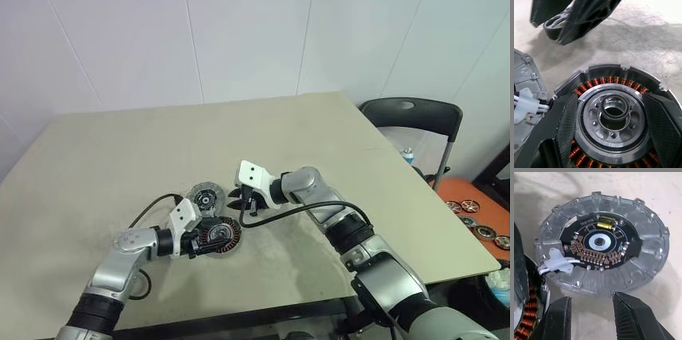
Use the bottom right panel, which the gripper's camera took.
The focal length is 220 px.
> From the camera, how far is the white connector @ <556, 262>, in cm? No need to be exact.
14 cm
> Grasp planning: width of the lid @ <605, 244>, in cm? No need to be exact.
9 cm
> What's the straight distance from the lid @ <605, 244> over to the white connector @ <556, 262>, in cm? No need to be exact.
4 cm
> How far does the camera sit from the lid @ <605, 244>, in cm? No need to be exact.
15 cm
